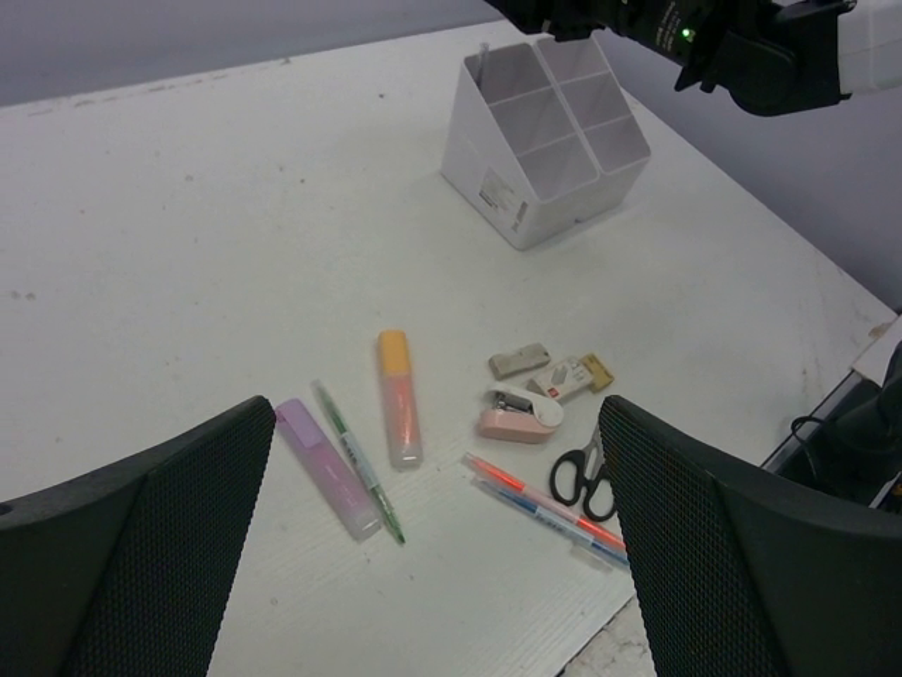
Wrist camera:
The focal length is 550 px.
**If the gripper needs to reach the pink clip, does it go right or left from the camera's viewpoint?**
Right

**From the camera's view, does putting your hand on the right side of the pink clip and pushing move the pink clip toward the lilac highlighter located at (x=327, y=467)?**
Yes

